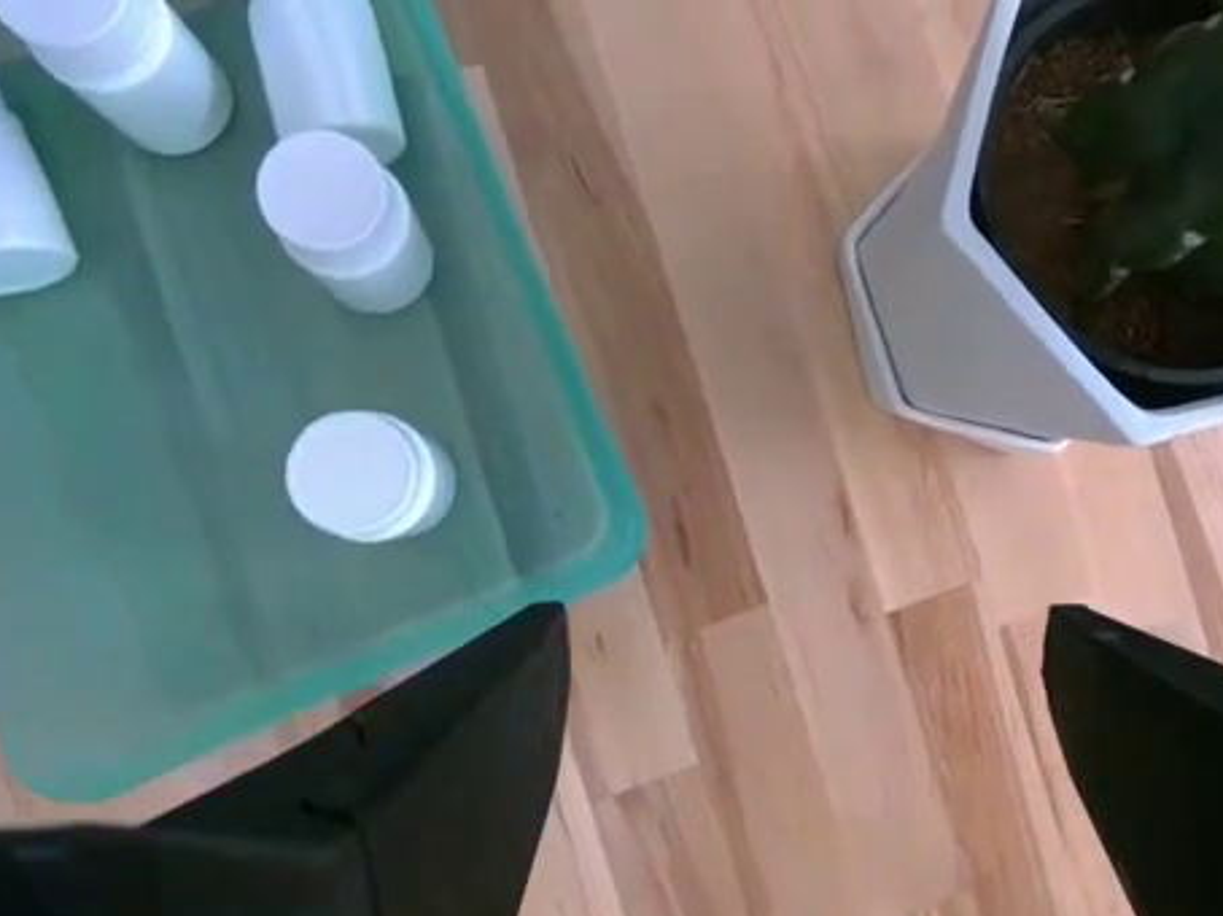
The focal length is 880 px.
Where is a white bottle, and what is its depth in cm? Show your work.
Position in the image: (340, 41)
Opposite edges: (268, 95), (386, 65)
Size in pixels = sqrt((386 - 268)^2 + (95 - 65)^2) = 122 px
Actual size ≈ 3.9 cm
Distance = focal length * actual size / size in pixels = 880 * 3.9 / 122 = 28.1 cm
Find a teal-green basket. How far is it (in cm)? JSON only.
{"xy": [84, 413], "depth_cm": 30.2}
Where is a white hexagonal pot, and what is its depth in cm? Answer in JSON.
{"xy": [981, 373], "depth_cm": 26.2}
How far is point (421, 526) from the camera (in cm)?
29.5
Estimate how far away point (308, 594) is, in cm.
31.3
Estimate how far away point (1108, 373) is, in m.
0.230
